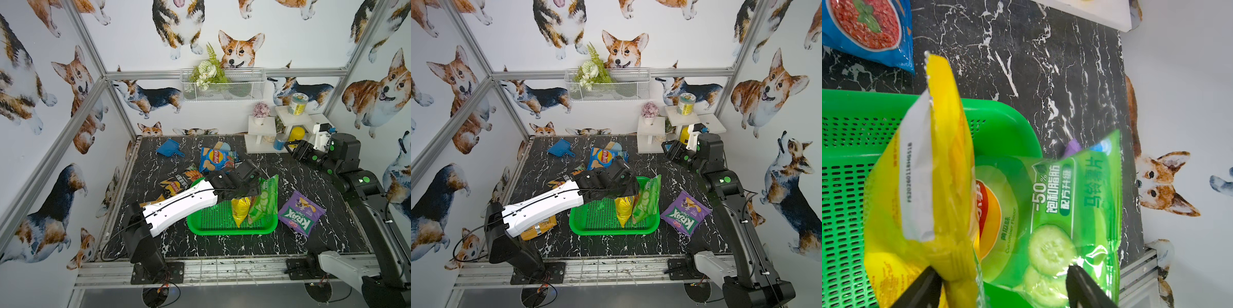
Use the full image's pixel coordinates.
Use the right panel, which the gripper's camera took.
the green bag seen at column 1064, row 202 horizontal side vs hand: Right
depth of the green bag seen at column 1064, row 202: 6.1 inches
